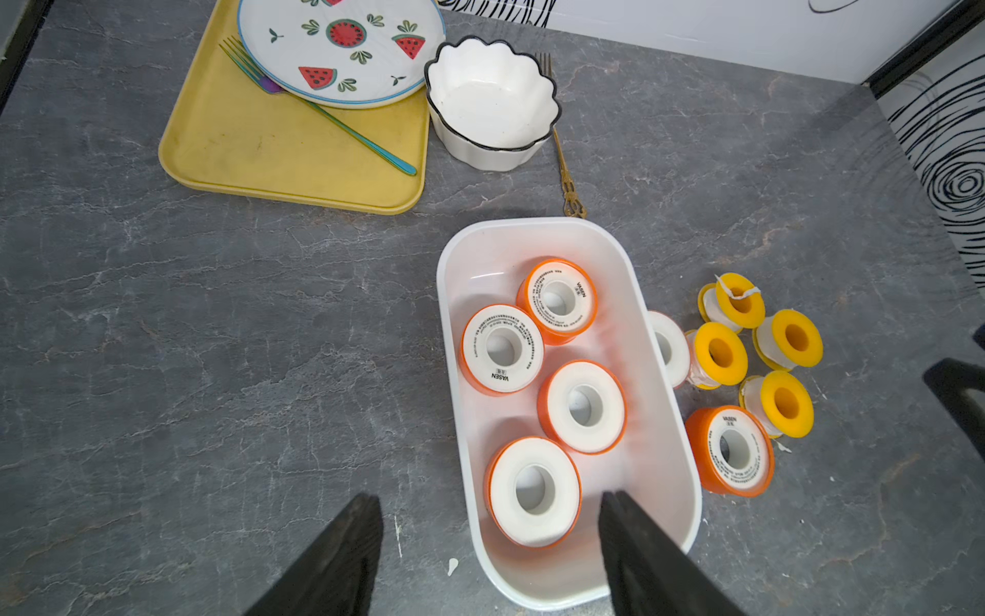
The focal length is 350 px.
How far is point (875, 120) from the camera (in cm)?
56.1
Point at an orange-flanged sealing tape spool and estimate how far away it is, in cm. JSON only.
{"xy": [730, 441], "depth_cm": 31.9}
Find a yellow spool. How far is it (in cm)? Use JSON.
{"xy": [788, 345], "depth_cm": 35.1}
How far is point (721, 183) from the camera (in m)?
0.441
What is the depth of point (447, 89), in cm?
37.7
